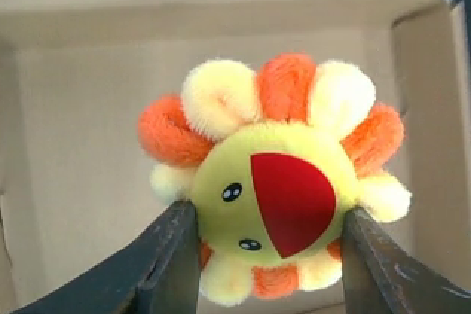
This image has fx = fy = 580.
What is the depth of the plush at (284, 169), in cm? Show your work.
Actual size ~ 6.0 cm
Edges: (161, 197), (398, 144)
Size in pixels = sqrt((398 - 161)**2 + (197 - 144)**2) = 243 px
Distance from the camera = focal length * actual size / size in pixels = 580 * 6.0 / 243 = 14.3 cm
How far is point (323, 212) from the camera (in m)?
0.138
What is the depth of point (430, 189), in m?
0.374
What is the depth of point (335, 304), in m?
0.377
